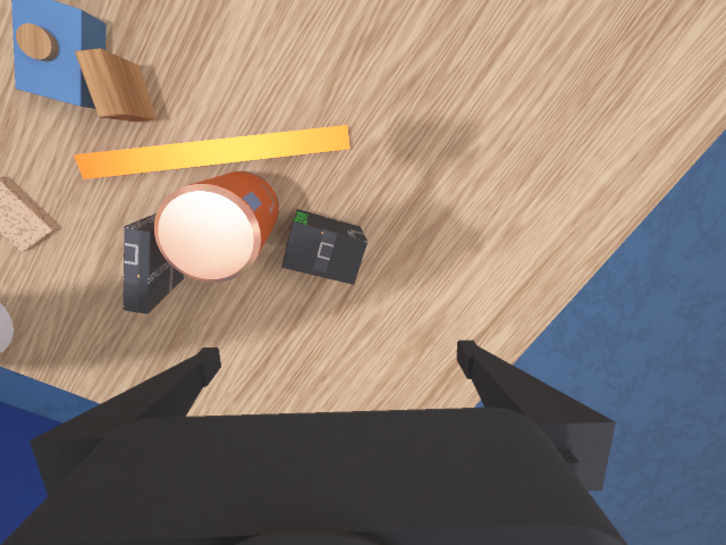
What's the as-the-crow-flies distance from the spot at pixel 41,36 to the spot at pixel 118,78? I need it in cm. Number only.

5.5

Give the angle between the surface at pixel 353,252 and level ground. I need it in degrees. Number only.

0

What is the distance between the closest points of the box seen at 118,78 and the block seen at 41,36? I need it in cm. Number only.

1.0

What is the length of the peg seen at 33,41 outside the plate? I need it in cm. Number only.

0.7

